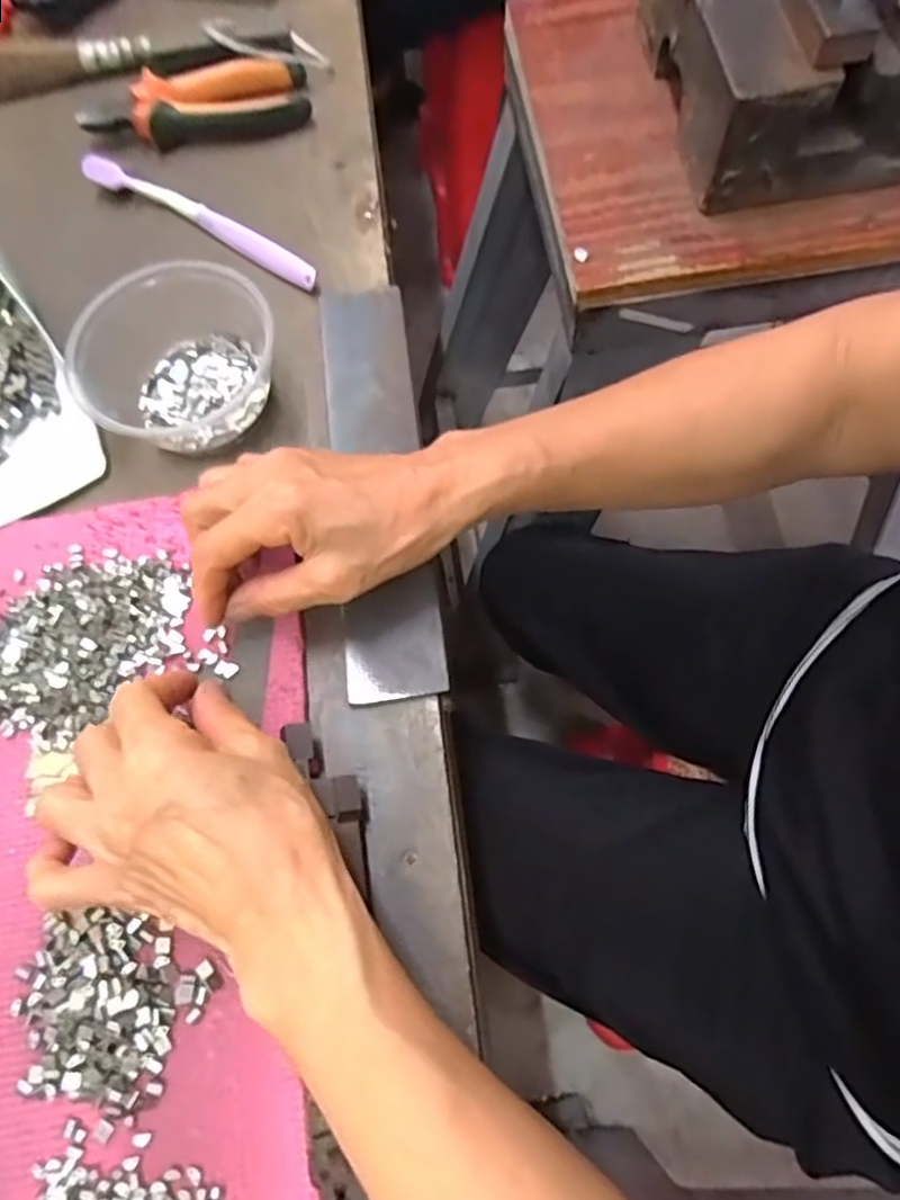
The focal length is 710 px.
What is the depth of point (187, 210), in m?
0.443
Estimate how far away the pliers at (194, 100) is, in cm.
47.6
